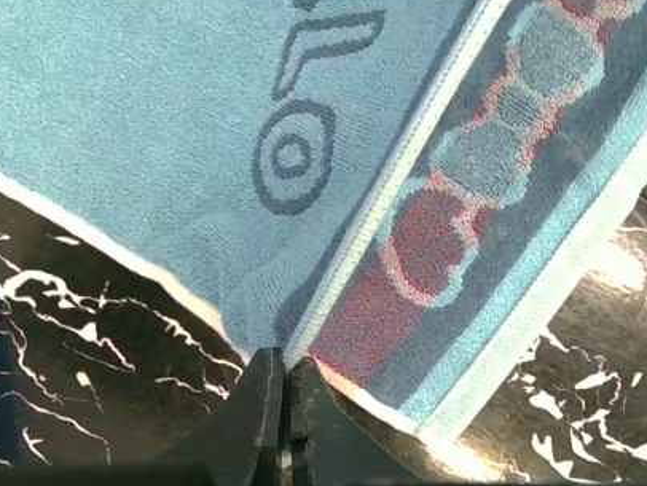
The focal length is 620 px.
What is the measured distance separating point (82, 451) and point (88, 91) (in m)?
0.152

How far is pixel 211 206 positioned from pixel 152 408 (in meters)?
0.092

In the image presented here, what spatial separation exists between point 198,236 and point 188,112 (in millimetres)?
47

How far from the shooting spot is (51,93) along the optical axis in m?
0.245

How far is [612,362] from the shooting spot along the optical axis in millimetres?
246

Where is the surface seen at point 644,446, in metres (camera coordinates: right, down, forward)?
(0.129, 0.082, 0.248)

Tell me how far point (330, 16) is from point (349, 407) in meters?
0.150

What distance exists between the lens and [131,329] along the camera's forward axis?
255 mm

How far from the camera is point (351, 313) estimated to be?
25.0 centimetres

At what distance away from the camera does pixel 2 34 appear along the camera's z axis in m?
0.245

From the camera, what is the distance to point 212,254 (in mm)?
237

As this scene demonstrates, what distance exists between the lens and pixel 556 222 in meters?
0.243

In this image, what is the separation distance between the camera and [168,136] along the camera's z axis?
0.241 metres

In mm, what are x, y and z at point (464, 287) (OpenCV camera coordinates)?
(55, 18, 247)

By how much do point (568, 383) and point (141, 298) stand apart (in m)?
0.176

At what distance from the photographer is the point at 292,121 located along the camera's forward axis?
227mm

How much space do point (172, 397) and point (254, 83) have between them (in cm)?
13.2

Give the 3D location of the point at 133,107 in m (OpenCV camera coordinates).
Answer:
(-0.074, -0.052, 0.243)
